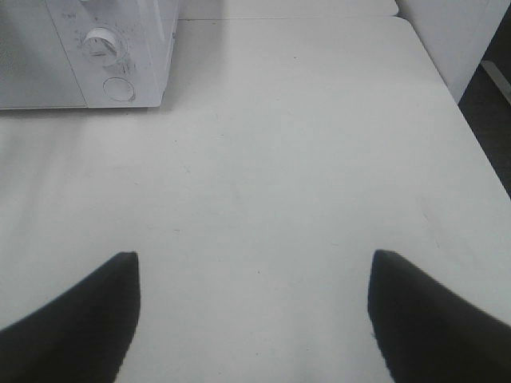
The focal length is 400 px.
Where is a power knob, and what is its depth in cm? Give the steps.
Location: (104, 47)
Edge pixels: (89, 57), (118, 34)
Size in the image = √((118 − 89)² + (57 − 34)²) = 37 px
Real size ≈ 4.0 cm
Distance = focal length × real size / size in the image = 400 × 4.0 / 37 = 43.2 cm
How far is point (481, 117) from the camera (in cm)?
161.9
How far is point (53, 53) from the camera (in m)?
0.450
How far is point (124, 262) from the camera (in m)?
0.107
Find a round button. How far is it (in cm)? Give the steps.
Location: (120, 89)
Edge pixels: (104, 89), (133, 89)
Size in the image = 133 − 104 = 29 px
Real size ≈ 3.5 cm
Distance = focal length × real size / size in the image = 400 × 3.5 / 29 = 48.3 cm
